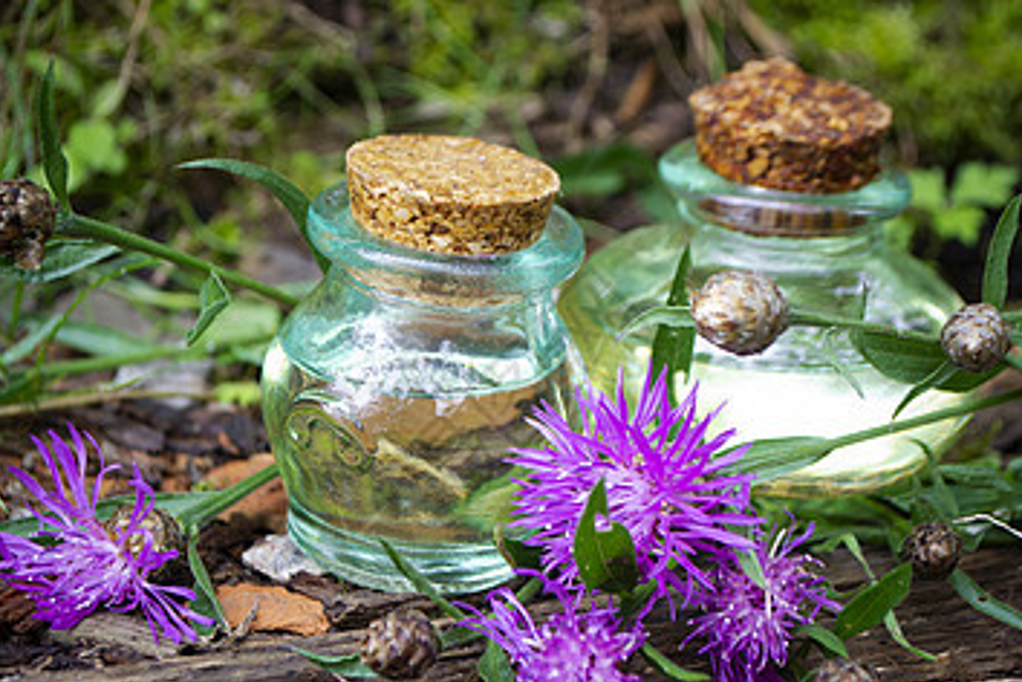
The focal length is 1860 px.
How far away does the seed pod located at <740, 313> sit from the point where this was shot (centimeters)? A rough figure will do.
32
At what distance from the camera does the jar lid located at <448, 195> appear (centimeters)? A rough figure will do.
34
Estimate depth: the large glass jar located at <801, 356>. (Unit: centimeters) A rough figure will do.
38
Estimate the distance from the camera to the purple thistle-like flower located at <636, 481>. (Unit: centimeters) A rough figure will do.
33
